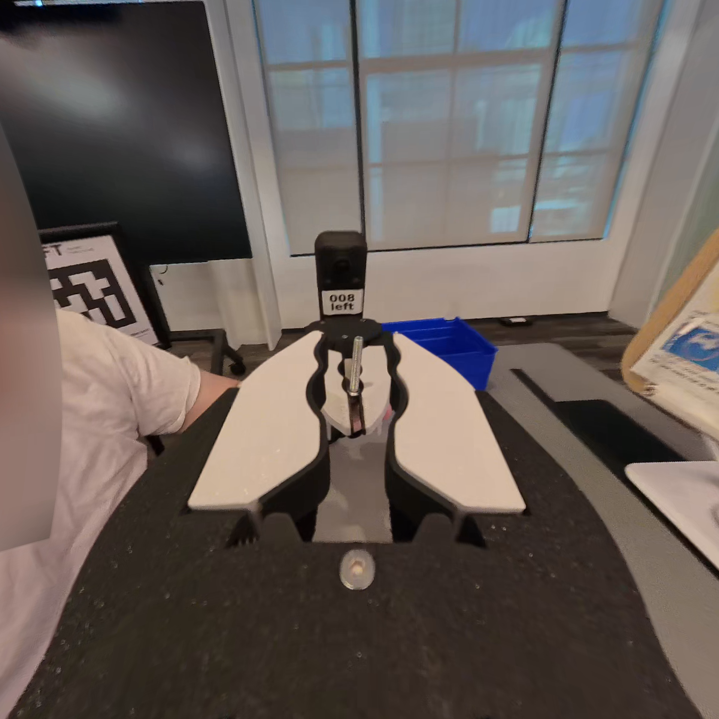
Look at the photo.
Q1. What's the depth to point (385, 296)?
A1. 298 centimeters.

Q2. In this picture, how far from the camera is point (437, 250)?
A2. 282 centimeters.

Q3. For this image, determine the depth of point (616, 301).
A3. 301 centimeters.

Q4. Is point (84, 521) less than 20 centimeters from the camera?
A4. No.

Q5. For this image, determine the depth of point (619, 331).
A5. 274 centimeters.

